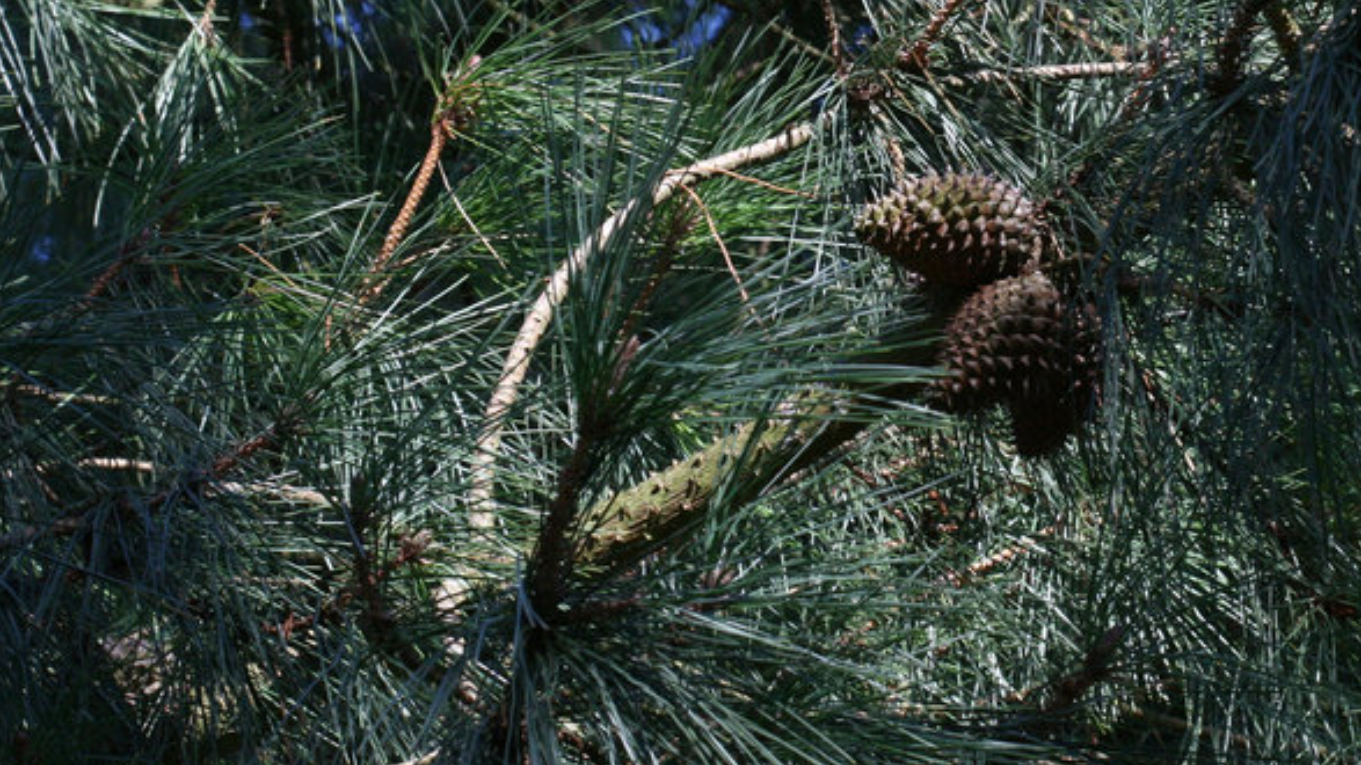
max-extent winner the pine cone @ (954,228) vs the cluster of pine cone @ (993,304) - The cluster of pine cone
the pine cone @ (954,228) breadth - 0.06 metres
